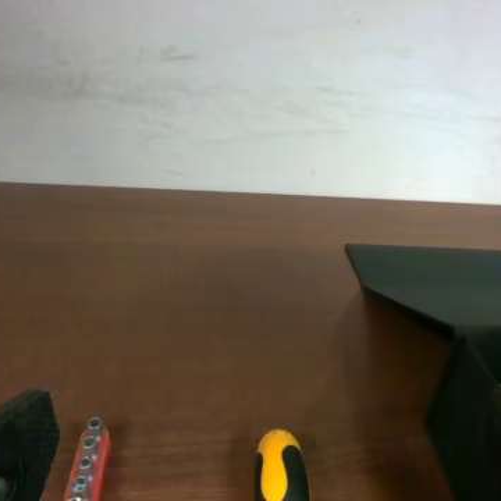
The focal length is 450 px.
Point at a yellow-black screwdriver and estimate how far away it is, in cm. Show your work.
Pixel: (281, 478)
Endpoints: (256, 465), (304, 465)
Apparent size = 304 - 256 = 48 px
True size ≈ 2.6 cm
Depth = focal length * true size / apparent size = 450 * 2.6 / 48 = 24.4 cm
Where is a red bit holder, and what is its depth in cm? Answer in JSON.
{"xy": [93, 450], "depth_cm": 25.4}
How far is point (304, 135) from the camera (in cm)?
60.3
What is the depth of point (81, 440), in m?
0.26
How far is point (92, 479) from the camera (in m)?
0.24
